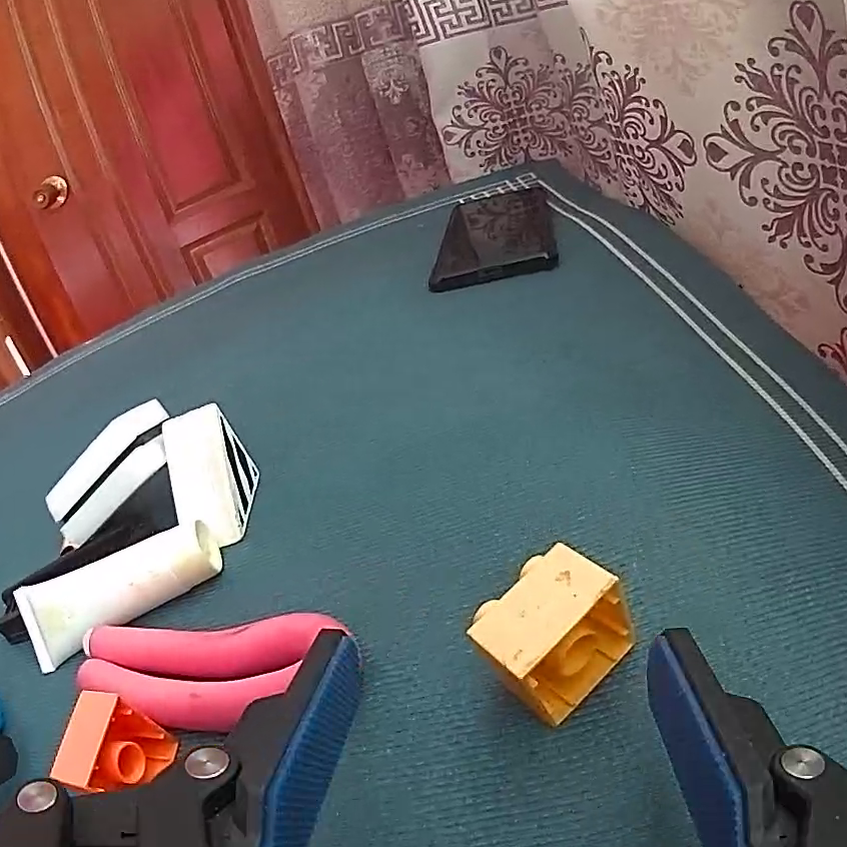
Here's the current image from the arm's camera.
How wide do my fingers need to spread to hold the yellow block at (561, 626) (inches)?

1.3 inches

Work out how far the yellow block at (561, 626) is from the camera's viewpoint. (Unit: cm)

13.1 centimetres

